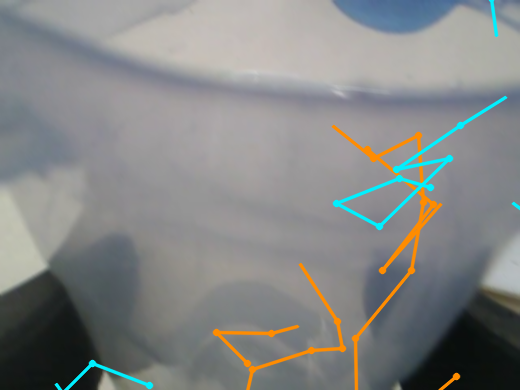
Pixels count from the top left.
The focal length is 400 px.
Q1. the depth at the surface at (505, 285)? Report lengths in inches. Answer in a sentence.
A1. From where the picture was taken, the surface at (505, 285) is about 8.1 inches away.

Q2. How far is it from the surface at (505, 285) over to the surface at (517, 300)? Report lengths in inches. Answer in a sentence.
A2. The 3D distance between the surface at (505, 285) and the surface at (517, 300) comes to 0.3 inches.

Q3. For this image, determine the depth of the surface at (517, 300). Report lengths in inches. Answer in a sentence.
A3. Measured from the camera, the surface at (517, 300) is 7.9 inches away.

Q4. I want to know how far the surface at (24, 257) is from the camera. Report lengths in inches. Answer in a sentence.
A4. The camera is separated from the surface at (24, 257) by 8.7 inches.

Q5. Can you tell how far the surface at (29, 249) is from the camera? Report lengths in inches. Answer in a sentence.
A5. The surface at (29, 249) appears at a camera distance of 8.9 inches.

